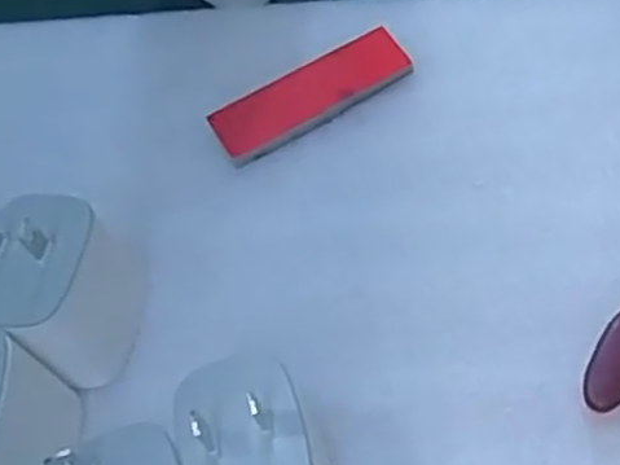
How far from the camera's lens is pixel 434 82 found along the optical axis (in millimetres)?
313

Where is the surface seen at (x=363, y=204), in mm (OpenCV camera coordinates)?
(18, -10, 294)

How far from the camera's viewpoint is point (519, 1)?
324 millimetres

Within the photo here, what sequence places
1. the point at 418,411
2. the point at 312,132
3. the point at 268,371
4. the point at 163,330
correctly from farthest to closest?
the point at 312,132 > the point at 163,330 > the point at 418,411 > the point at 268,371

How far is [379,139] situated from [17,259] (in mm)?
125

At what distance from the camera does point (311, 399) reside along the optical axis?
0.261 m

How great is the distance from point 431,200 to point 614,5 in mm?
111

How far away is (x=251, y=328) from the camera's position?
276 mm

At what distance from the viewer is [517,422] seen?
0.808 ft

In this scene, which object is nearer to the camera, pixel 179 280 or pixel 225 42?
pixel 179 280

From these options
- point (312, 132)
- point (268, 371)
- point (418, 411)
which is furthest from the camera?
point (312, 132)

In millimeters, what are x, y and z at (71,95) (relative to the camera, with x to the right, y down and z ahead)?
(-88, -52, 339)

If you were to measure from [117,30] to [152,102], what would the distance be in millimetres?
43

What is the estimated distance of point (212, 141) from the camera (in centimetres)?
31.4

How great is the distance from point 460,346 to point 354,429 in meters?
0.040

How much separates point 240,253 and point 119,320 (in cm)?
4.2

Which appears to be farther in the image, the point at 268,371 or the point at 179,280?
the point at 179,280

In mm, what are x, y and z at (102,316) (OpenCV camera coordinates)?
(-64, 26, 286)

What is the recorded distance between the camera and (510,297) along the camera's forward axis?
10.53 inches

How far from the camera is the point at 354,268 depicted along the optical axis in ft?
0.923

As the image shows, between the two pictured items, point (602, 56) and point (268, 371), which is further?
point (602, 56)

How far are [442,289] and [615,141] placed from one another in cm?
8.2

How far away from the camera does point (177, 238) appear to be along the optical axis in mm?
296
